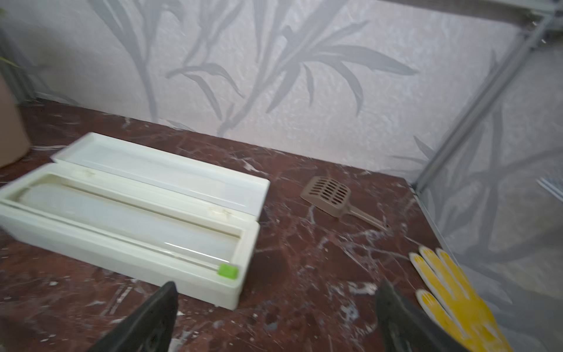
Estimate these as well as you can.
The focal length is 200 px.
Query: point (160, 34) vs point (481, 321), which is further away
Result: point (160, 34)
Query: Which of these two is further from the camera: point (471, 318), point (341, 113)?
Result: point (341, 113)
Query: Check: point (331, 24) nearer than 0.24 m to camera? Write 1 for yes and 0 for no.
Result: 0
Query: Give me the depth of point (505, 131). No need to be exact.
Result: approximately 0.40 m
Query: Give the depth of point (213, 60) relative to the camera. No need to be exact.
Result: approximately 0.49 m
